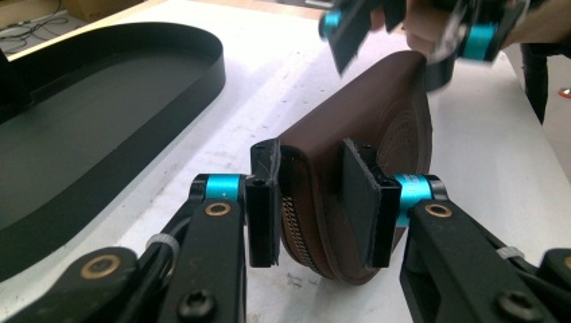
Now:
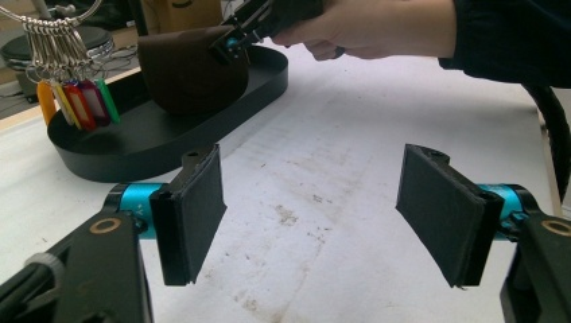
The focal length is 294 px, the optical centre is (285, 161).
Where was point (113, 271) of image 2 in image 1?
on the gripper
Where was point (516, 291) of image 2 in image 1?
on the gripper
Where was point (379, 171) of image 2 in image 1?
hidden
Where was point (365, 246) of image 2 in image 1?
out of view
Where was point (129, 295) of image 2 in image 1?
on the gripper
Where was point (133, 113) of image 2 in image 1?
out of view
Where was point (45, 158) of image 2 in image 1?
out of view
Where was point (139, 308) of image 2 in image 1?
on the gripper
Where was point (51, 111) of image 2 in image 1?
out of view
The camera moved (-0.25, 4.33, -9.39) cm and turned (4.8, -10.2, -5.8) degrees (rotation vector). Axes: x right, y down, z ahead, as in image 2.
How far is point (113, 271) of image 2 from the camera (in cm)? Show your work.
In image 1: it moves with the camera, so can't triangulate
Depth by eye ≈ 5.4 cm
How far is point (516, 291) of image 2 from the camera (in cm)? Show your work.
In image 1: it moves with the camera, so can't triangulate
Depth by eye ≈ 7.0 cm
